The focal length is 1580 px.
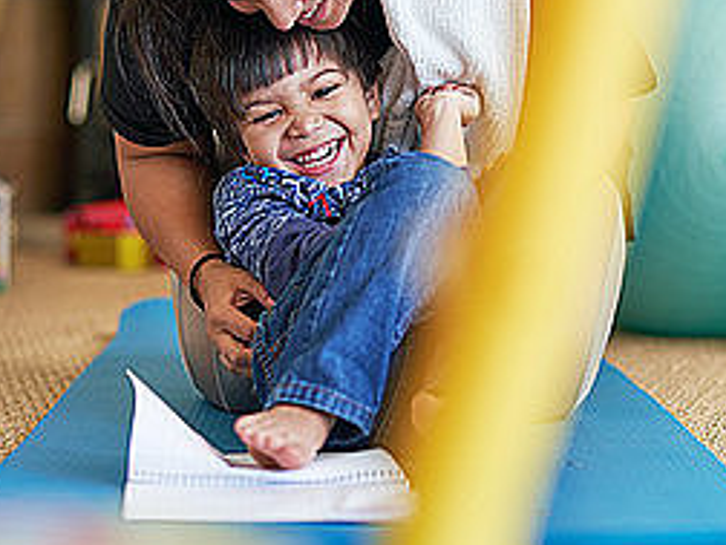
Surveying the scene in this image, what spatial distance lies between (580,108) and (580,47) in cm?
2

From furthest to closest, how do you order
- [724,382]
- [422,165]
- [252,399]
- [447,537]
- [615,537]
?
[724,382], [252,399], [422,165], [615,537], [447,537]

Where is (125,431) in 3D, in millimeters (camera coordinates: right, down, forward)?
(-191, 127, 1269)

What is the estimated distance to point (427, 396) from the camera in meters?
1.04

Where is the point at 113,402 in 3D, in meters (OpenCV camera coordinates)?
(-0.22, 0.11, 1.39)

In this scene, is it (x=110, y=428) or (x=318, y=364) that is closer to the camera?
(x=318, y=364)

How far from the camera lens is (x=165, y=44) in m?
1.24

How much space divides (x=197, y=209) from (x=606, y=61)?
89 cm

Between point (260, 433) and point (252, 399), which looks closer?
point (260, 433)

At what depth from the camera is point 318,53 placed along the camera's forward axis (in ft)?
4.02

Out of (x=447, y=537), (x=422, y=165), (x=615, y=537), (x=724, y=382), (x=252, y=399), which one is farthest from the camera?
(x=724, y=382)

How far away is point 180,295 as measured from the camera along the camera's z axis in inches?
54.5

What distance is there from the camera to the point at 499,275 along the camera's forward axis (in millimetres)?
477

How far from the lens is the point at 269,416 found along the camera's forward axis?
1.08m

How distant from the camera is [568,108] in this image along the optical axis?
47cm

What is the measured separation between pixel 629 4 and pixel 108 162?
10.6ft

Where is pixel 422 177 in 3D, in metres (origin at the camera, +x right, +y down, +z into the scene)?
(0.04, -0.07, 1.12)

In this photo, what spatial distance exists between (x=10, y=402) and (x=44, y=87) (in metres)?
2.29

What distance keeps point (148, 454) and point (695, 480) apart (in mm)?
377

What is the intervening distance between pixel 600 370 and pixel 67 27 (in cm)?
245

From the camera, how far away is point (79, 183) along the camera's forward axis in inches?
147

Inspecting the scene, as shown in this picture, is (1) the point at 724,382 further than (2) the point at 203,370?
Yes

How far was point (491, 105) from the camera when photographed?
1270 millimetres
